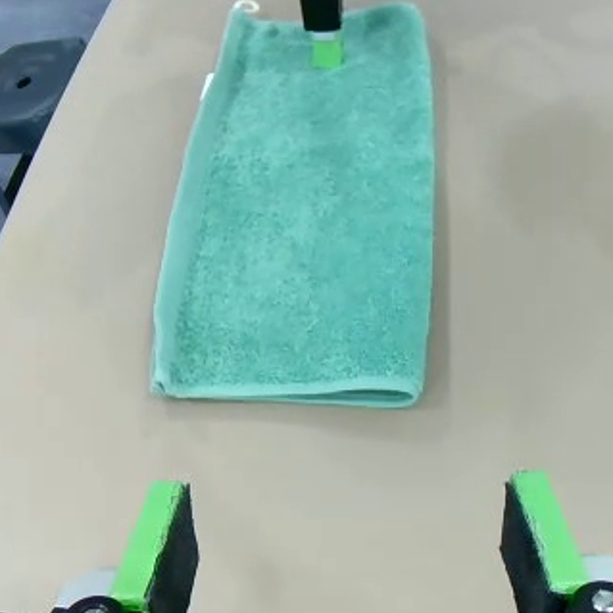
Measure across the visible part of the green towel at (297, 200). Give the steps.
Real span ≈ 17.2 cm
Edge pixels: (177, 195), (432, 207)
Apparent span = √((432 − 177)² + (207 − 195)²) = 255 px
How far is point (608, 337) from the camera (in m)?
0.402
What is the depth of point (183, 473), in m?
0.384
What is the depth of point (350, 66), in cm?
52.6
